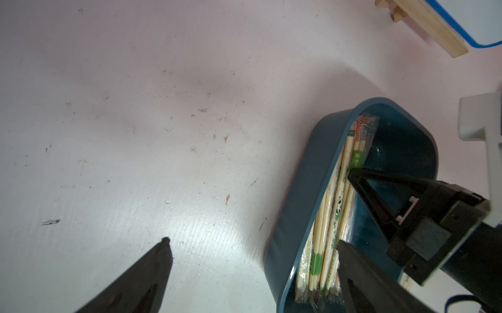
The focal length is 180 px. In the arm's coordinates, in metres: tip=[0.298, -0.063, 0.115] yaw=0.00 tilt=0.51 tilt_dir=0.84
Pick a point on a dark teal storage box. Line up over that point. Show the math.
Dark teal storage box: at (403, 151)
Going straight down, the gripper lands at: (218, 194)
Error right in the picture ≈ 0.244 m
Error up in the picture ≈ 0.040 m
Picture right, in the arm's axes = (cos(yaw), sin(yaw)) = (cos(0.00), sin(0.00)) = (1.000, 0.000)
Picture up, in the arm's axes = (-sin(yaw), cos(yaw)) = (0.000, 1.000)
Move = error right × picture right + error up × picture up = 0.244 × (1.000, 0.000) + 0.040 × (0.000, 1.000) = (0.244, 0.040) m
Target = tip + move = (0.298, -0.063) + (0.244, 0.040) = (0.542, -0.023) m
Distance to move = √(0.244² + 0.040²) = 0.247 m
Lined up to begin with (within 0.02 m)? 0.247 ≥ 0.02, so no
